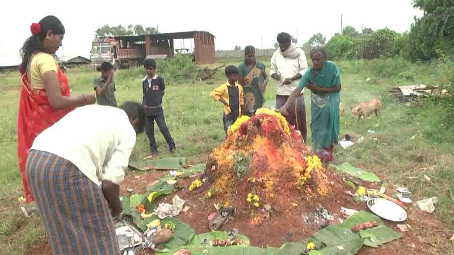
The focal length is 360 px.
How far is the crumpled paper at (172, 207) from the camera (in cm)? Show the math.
Edge pixels: (157, 215), (185, 200)
Actual size ≈ 35.5 cm
Apparent size = sqrt((185 - 157)^2 + (215 - 200)^2) = 32 px
Distance = focal length * actual size / apparent size = 360 * 35.5 / 32 = 399.4 cm
